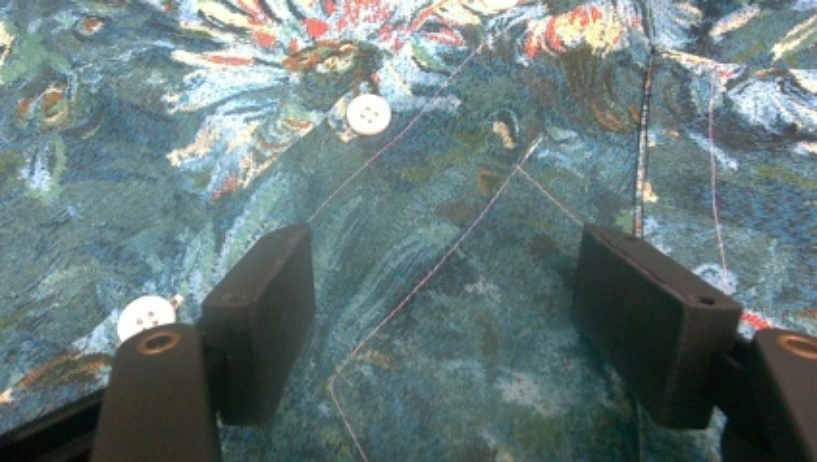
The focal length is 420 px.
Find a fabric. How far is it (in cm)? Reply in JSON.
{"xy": [617, 114], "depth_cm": 12.1}
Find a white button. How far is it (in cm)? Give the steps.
Location: (367, 110)
Edges: (347, 114), (390, 114)
Size in the image = 390 - 347 = 43 px
Actual size ≈ 1.2 cm
Depth = focal length · actual size / size in the image = 420 · 1.2 / 43 = 11.7 cm
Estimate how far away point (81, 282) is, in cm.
10.8
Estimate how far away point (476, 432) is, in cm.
8.8
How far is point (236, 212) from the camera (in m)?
0.113
